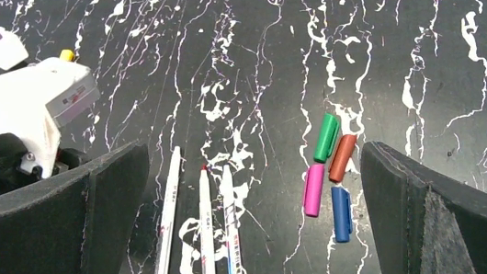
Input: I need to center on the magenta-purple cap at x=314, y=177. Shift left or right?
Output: Right
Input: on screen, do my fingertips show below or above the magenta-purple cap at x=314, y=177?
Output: Above
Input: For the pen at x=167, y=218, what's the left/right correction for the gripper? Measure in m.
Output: 0.084 m left
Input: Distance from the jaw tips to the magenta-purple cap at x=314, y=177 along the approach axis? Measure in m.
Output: Approx. 0.064 m
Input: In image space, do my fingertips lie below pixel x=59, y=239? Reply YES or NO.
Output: NO
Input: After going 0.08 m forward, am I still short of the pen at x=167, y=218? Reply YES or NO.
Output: NO
